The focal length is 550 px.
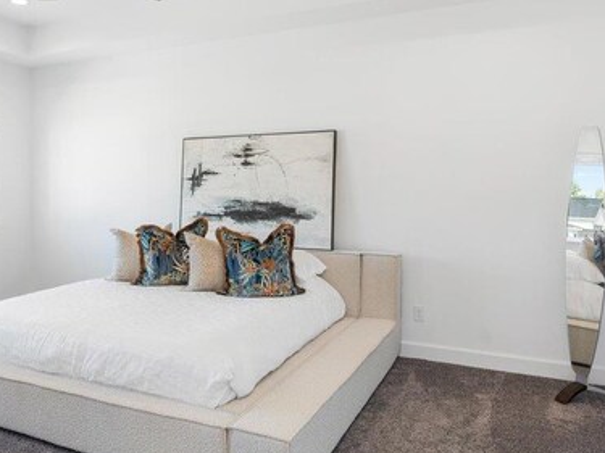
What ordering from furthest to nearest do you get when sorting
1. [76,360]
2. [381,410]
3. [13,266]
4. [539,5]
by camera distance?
[13,266], [539,5], [381,410], [76,360]

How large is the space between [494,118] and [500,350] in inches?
62.7

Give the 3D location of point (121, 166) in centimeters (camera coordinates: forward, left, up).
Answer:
(513, 174, 58)

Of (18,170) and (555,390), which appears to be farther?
(18,170)

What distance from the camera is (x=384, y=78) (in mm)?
4231

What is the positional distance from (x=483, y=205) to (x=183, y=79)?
2.71 m

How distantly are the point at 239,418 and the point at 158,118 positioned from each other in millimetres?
3372

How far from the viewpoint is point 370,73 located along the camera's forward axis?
4265mm

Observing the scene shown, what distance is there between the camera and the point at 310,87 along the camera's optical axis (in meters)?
4.43

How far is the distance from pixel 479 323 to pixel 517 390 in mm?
538

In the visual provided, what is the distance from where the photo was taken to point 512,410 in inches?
133

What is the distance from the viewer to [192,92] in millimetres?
4811

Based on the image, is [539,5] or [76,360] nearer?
[76,360]

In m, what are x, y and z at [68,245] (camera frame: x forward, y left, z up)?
(5.40, 2.39, -0.20)

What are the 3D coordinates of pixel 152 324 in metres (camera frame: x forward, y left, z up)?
(2.83, 0.78, -0.51)

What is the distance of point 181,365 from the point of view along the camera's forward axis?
2.43m

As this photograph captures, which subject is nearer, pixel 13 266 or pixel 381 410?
pixel 381 410

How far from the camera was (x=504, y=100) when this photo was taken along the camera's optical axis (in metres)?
3.97

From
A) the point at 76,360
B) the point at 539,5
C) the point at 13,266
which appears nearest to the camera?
the point at 76,360

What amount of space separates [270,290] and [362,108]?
1.62 metres

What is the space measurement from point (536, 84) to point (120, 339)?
123 inches

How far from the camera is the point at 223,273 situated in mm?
3801

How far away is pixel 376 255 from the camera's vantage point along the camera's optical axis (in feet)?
13.7
